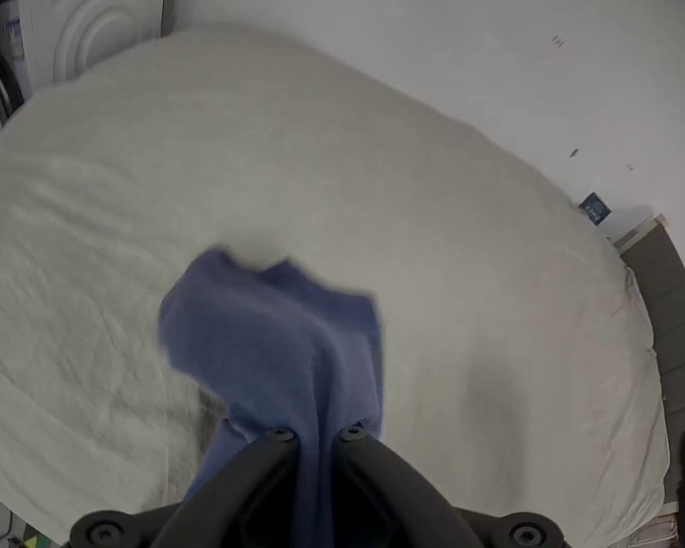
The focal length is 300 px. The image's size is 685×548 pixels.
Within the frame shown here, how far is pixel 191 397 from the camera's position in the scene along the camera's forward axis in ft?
0.754

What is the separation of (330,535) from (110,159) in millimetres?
468

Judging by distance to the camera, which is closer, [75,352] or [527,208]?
[75,352]

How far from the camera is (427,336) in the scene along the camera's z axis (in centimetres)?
36.2

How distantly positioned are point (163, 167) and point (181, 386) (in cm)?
28.5

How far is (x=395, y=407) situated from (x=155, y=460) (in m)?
0.250

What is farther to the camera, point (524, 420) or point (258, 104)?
point (258, 104)

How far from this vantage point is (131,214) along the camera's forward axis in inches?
11.30

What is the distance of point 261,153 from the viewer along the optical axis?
410 millimetres

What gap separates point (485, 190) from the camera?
0.643m

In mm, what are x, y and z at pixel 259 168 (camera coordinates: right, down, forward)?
(-115, -151, 393)

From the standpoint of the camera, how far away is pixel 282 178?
398mm

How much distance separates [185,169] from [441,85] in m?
0.885

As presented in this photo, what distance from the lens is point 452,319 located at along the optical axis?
1.287 feet

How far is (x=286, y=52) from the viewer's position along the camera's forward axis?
0.688 metres

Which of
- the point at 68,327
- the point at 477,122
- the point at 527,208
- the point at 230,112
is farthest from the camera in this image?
the point at 477,122

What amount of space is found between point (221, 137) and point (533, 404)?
0.643m

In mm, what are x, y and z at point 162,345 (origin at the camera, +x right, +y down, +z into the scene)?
(-162, 65, 229)

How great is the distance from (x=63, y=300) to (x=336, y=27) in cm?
102.3

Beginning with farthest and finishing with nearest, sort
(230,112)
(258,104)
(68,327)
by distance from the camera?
1. (258,104)
2. (230,112)
3. (68,327)

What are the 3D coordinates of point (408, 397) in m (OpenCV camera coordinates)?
(0.078, 0.140, 0.313)

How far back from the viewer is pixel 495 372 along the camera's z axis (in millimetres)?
378

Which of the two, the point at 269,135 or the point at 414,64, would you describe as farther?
the point at 414,64
